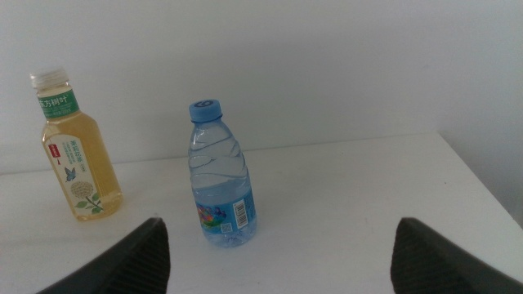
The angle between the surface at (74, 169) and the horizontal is 88°.
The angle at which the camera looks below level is 24°.
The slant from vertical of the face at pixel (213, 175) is 3°.
